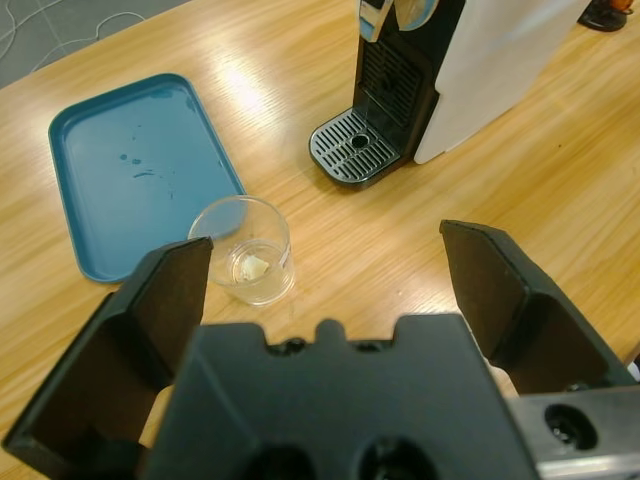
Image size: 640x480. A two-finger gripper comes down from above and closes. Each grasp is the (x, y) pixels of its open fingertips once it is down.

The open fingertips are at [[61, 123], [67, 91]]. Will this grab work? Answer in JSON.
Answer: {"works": false, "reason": "finger_hits_object"}

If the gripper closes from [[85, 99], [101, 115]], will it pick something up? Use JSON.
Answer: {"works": true}

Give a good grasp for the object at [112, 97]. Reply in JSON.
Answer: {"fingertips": [[45, 204], [89, 189]]}

